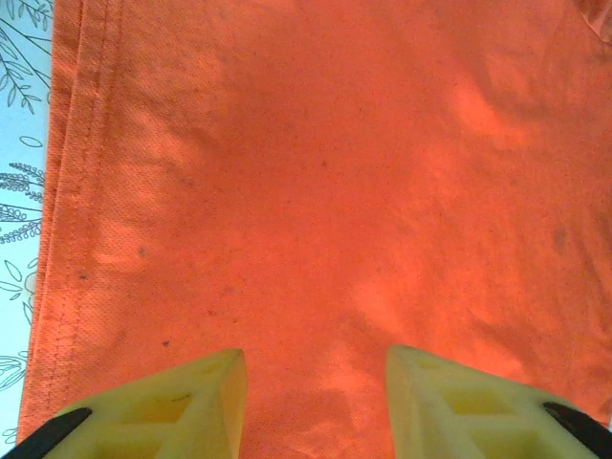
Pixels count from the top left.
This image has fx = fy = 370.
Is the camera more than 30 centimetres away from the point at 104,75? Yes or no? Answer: No
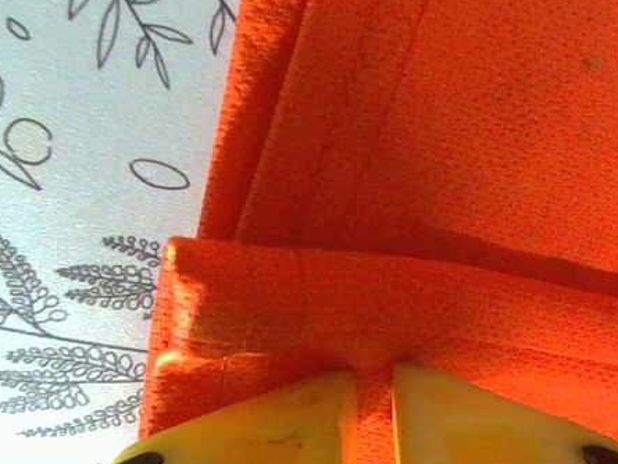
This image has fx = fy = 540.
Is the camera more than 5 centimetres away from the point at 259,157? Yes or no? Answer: Yes
